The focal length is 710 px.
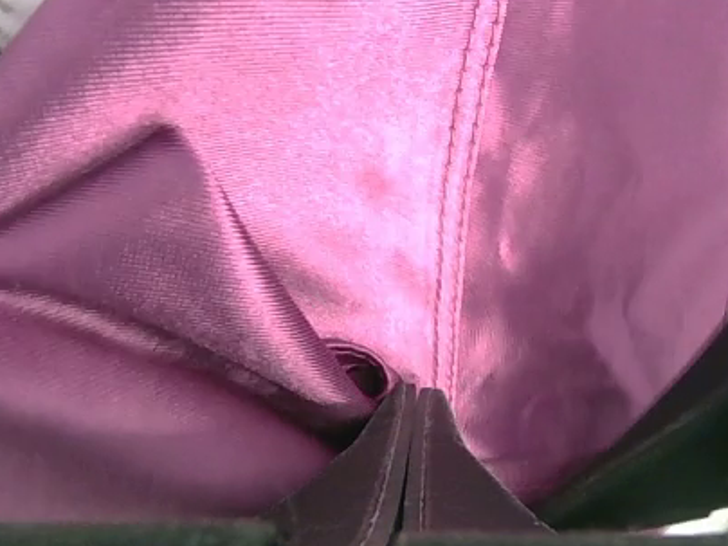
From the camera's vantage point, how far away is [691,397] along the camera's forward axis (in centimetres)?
16.8

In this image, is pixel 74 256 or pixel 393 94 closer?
pixel 74 256

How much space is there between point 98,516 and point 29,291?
0.038 metres

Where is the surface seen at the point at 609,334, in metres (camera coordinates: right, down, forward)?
(0.072, 0.018, 0.199)

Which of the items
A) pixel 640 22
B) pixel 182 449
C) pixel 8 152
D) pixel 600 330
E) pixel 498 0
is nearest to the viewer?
pixel 8 152

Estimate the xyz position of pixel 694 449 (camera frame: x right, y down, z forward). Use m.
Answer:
(0.085, 0.046, 0.171)

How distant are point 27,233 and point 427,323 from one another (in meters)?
0.078

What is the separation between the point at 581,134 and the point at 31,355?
0.126 meters

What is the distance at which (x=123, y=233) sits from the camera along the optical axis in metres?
0.105

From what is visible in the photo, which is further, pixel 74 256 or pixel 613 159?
pixel 613 159

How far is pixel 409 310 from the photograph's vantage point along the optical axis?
14.4 centimetres

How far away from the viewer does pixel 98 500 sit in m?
0.113

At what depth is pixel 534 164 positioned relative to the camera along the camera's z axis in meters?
0.160

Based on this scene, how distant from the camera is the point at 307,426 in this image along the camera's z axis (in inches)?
5.32

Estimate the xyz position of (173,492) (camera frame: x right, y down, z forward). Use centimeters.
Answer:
(-3.1, 3.7, 11.9)

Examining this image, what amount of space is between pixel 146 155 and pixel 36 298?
0.025 meters

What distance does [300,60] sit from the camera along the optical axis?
4.60 inches

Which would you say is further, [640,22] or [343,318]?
[640,22]

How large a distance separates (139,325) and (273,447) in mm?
34

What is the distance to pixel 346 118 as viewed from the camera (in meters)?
0.126

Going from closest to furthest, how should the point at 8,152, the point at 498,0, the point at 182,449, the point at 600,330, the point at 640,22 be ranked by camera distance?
the point at 8,152
the point at 182,449
the point at 498,0
the point at 640,22
the point at 600,330

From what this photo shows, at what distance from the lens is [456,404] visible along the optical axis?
16.1cm

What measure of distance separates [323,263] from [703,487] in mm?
127
